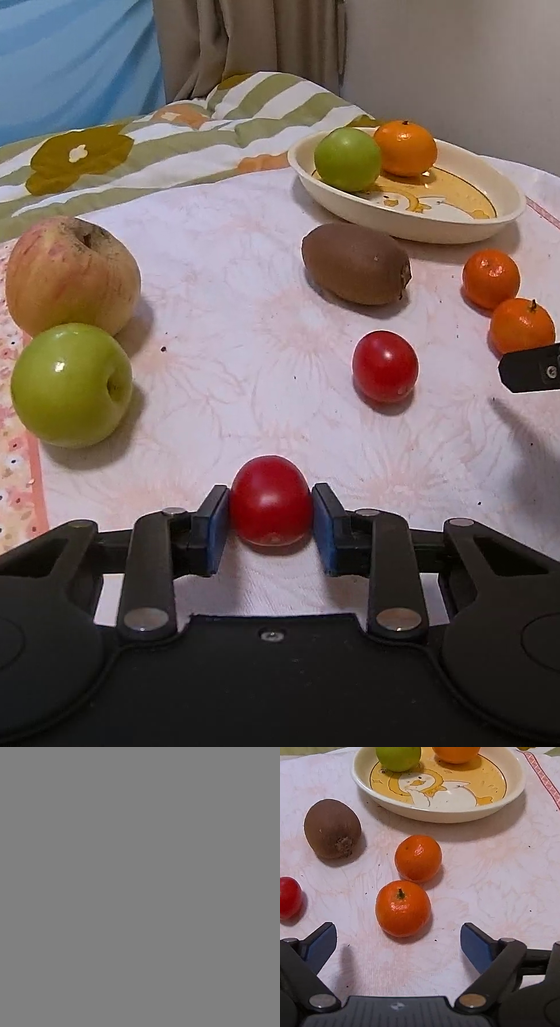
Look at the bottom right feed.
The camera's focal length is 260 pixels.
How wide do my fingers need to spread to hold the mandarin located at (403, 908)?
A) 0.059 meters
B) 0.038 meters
B
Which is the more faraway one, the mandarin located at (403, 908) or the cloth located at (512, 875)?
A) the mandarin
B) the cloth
B
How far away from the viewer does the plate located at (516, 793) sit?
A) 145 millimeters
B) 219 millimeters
B
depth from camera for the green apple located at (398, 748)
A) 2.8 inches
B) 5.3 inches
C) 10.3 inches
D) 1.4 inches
C
